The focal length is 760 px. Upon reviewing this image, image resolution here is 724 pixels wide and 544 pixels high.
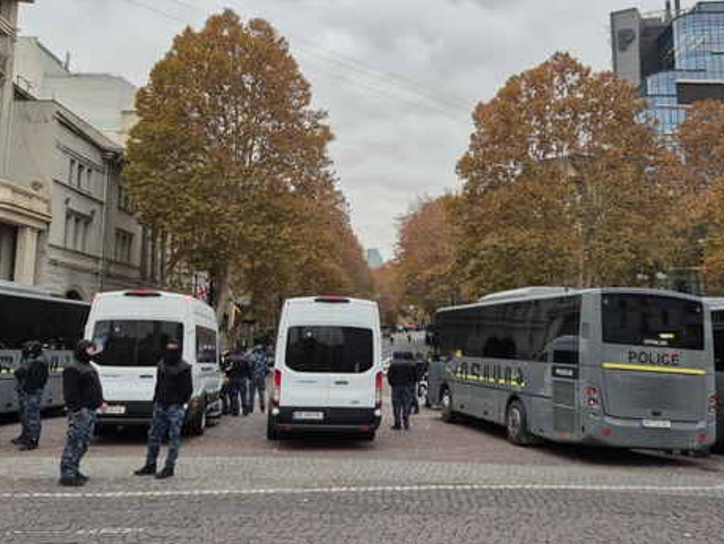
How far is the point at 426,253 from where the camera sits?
58732mm

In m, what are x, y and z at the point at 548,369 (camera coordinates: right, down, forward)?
(3.39, 1.77, 13.95)

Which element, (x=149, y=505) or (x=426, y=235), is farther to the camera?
(x=426, y=235)

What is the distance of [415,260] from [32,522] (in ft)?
174

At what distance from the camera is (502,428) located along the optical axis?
1819cm

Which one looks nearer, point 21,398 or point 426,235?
point 21,398

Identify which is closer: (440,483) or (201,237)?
(440,483)

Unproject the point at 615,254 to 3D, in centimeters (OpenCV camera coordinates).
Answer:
(1121, -77, 3339)

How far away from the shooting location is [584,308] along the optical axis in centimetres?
1292

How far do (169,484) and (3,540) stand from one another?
122 inches

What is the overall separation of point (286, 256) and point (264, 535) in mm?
28034

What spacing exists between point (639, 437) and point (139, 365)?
892 cm

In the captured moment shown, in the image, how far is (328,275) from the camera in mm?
45650

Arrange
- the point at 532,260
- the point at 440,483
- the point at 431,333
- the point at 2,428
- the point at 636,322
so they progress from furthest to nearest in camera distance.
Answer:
the point at 532,260
the point at 431,333
the point at 2,428
the point at 636,322
the point at 440,483

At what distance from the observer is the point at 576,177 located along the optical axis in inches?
1387

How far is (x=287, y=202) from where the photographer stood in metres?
35.7

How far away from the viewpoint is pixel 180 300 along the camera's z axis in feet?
49.6

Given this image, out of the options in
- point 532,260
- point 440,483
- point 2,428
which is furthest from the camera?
point 532,260

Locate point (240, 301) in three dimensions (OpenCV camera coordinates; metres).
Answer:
(-10.06, 2.43, 64.28)

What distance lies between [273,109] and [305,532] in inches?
1219

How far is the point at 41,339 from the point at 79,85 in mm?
46559

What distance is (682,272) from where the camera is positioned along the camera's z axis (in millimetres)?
42064

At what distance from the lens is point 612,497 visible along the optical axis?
996 cm
